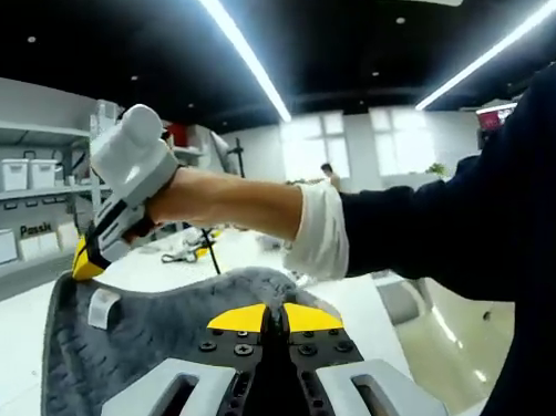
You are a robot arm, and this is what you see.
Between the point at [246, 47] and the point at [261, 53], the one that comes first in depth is the point at [246, 47].
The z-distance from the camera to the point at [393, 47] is 241 cm.
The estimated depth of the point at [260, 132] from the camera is 601 cm.
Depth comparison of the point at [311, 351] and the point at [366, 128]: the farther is the point at [366, 128].
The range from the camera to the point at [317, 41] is 246 cm.
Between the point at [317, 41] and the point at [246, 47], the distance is 94 cm.
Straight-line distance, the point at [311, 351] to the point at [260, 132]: 630 cm.
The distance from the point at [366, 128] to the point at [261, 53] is 359 cm.
